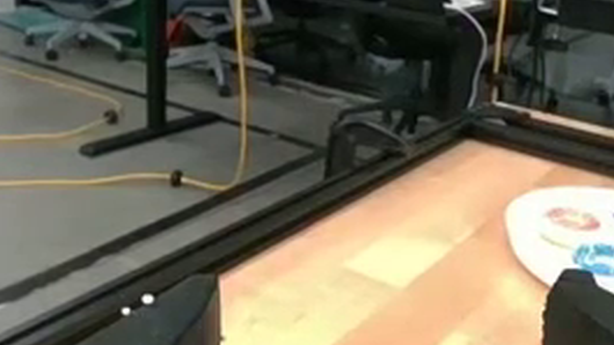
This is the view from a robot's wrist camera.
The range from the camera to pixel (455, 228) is 23.8 in.
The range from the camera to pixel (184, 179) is 113.1 in.
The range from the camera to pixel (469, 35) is 82.5 in.
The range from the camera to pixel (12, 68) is 160.1 in.
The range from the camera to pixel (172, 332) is 3.3 in.
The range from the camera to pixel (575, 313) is 3.7 in.
